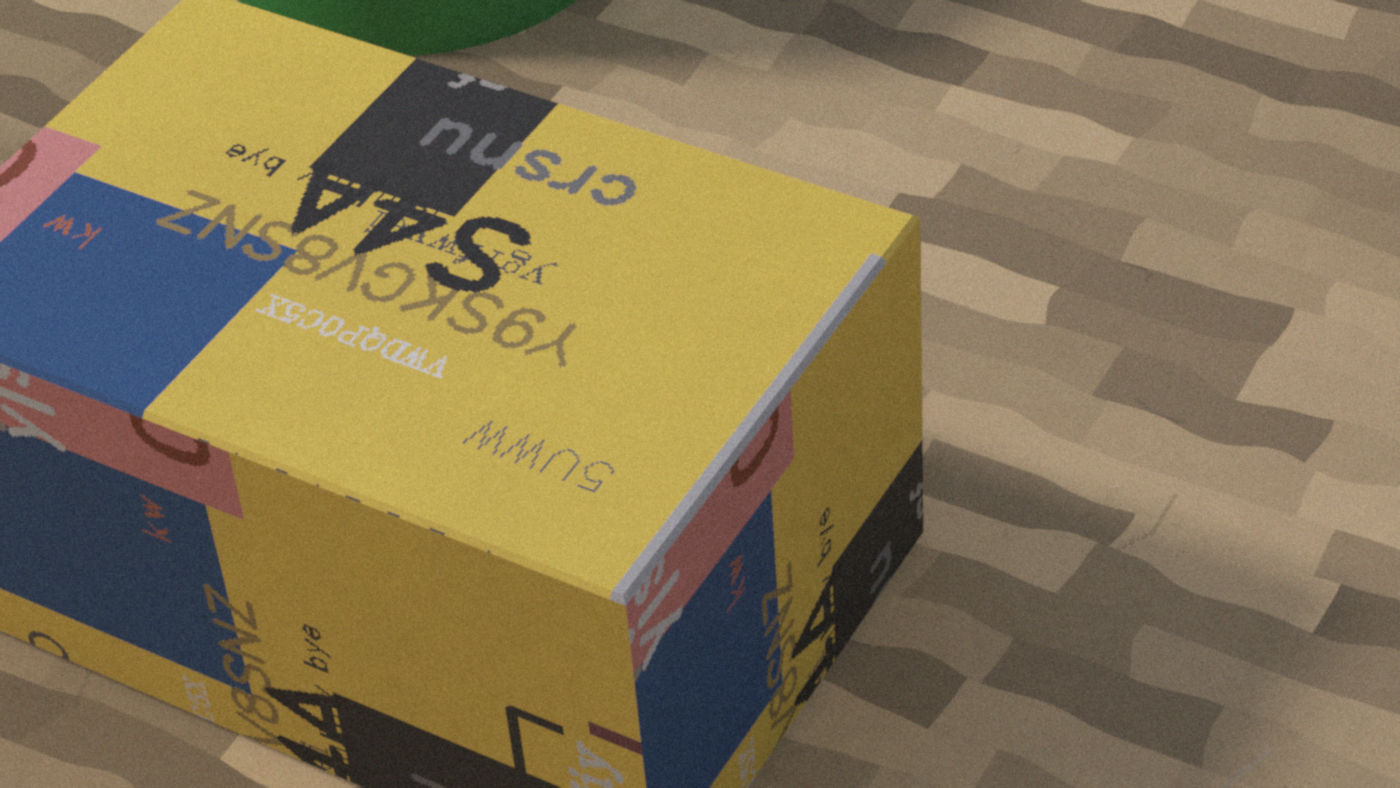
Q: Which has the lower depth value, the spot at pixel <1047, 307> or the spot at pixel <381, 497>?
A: spot at pixel <381, 497>
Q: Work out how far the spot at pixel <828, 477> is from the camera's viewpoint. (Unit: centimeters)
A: 41.9
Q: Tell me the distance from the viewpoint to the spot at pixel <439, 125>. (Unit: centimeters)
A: 43.9
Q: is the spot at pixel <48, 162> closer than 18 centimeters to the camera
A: Nope.
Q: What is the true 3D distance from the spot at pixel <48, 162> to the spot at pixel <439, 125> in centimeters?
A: 5.7
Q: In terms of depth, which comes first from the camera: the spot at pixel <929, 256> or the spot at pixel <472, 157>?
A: spot at pixel <472, 157>
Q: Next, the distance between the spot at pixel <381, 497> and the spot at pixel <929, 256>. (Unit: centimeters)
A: 15.2
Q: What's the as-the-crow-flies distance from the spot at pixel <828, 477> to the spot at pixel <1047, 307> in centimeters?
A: 9.3
